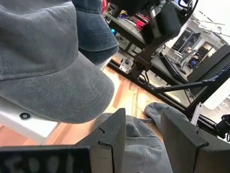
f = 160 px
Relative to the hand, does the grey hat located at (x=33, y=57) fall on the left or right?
Left.
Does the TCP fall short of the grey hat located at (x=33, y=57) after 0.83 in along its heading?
Yes.
